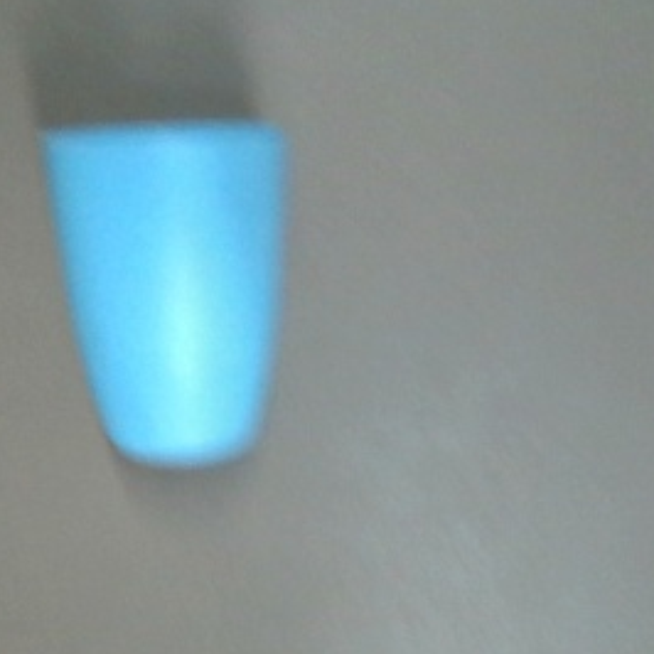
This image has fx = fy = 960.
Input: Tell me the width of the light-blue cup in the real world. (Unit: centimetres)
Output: 7
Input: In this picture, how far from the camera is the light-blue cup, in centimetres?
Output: 29
